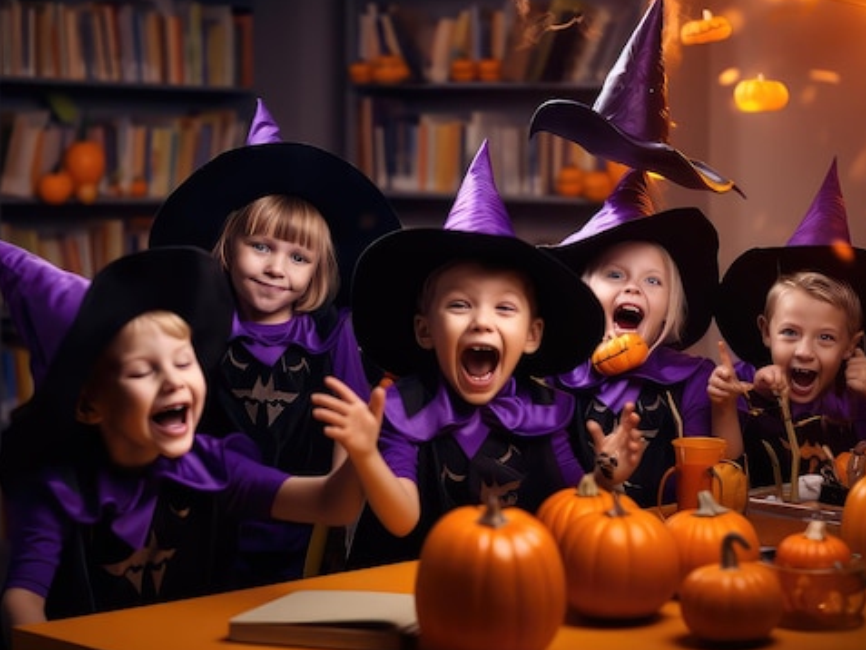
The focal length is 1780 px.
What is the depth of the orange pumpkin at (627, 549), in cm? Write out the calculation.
Edge pixels: (620, 495), (620, 620)
Physical size ≈ 17.1 cm
Apparent size = 620 − 495 = 125 px
Depth = focal length × physical size ÷ apparent size = 1780 × 17.1 ÷ 125 = 243.5 cm
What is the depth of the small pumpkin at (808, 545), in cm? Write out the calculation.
Edge pixels: (775, 554), (852, 554)
Physical size ≈ 10.7 cm
Apparent size = 852 − 775 = 77 px
Depth = focal length × physical size ÷ apparent size = 1780 × 10.7 ÷ 77 = 247.4 cm
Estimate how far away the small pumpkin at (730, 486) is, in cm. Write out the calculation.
Edge pixels: (730, 460), (730, 508)
Physical size ≈ 8.4 cm
Apparent size = 508 − 460 = 48 px
Depth = focal length × physical size ÷ apparent size = 1780 × 8.4 ÷ 48 = 311.5 cm
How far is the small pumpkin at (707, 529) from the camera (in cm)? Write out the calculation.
Edge pixels: (677, 549), (753, 526)
Physical size ≈ 11.4 cm
Apparent size = √((753 − 677)² + (549 − 526)²) = 79 px
Depth = focal length × physical size ÷ apparent size = 1780 × 11.4 ÷ 79 = 256.9 cm
